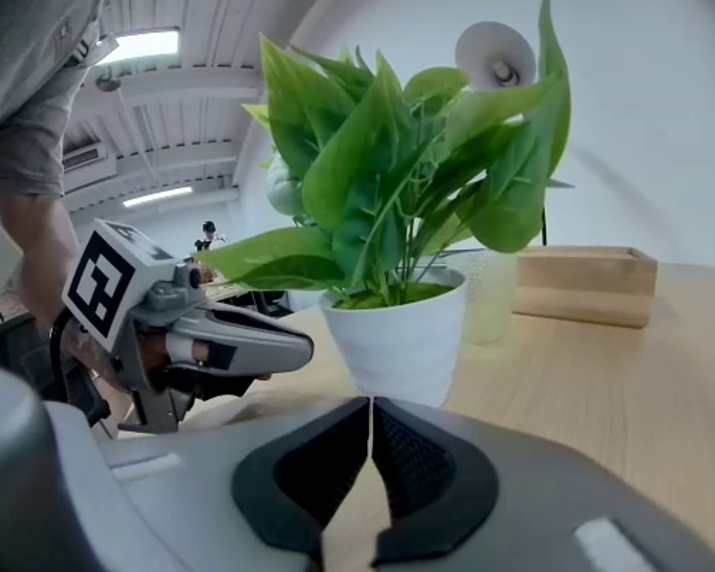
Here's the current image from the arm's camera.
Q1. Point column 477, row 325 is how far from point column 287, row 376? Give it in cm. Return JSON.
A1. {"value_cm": 22.3}

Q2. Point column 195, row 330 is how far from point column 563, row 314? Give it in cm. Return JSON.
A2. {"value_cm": 37.6}

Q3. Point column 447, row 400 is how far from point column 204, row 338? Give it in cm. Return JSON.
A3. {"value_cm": 18.8}

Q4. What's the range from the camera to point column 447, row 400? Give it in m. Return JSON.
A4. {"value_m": 0.147}

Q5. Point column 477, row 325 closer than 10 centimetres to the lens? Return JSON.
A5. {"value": false}

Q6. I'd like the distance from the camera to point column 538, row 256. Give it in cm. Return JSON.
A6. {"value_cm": 20.9}

